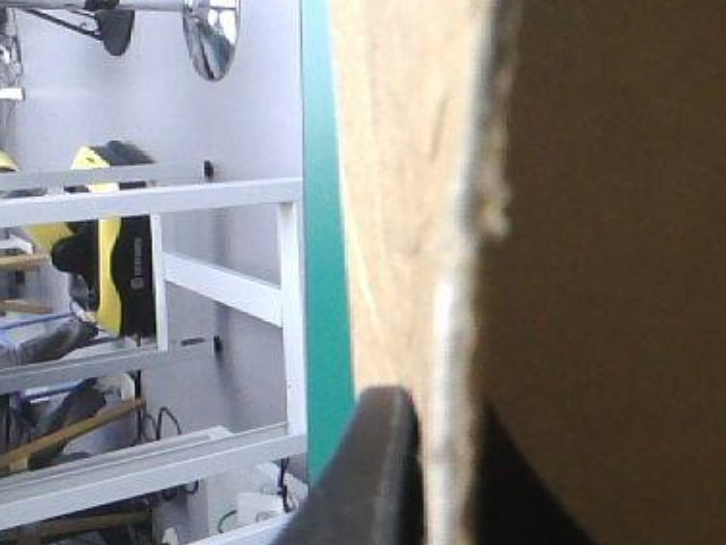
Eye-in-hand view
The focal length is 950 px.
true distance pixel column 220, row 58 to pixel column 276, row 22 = 1.2 feet
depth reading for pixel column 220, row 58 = 8.8 feet
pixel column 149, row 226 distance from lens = 10.5 feet
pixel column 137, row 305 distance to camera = 11.0 feet
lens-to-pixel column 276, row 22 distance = 7.8 feet
